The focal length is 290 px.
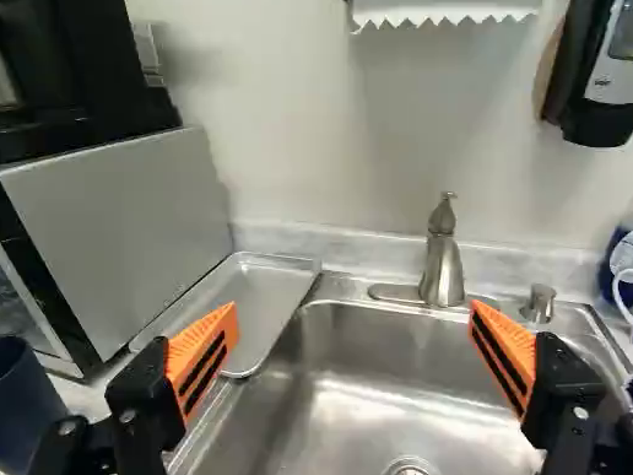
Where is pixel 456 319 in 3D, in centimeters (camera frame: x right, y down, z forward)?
(26.6, 15.7, 52.7)

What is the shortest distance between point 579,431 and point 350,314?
52.4 centimetres

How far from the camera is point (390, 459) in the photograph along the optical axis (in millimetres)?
522

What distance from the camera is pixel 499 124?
49.8 centimetres

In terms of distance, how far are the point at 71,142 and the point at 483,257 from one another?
722 mm

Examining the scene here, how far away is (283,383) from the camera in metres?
0.546

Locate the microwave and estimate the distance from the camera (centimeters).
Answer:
(131, 242), 50.0 centimeters

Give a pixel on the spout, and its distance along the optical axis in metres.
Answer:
[442,265], 0.507 metres

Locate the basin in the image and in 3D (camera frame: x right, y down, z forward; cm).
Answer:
(334,426), at (3.6, 38.1, 58.1)

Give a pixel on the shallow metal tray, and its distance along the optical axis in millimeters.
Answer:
(253, 295), 643 millimeters

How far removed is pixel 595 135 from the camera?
1.245 ft

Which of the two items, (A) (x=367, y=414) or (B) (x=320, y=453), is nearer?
(B) (x=320, y=453)

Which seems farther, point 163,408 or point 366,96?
point 366,96

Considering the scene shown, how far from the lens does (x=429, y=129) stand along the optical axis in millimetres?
542

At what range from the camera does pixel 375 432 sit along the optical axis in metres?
0.563

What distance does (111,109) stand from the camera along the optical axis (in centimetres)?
47.8

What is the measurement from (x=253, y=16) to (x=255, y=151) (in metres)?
0.248

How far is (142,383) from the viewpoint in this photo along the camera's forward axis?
0.116 m

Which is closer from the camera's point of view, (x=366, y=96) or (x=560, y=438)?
(x=560, y=438)

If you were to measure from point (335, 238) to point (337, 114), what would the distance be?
268 millimetres

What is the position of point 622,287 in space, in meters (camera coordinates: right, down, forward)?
(0.548, 0.090, 0.458)
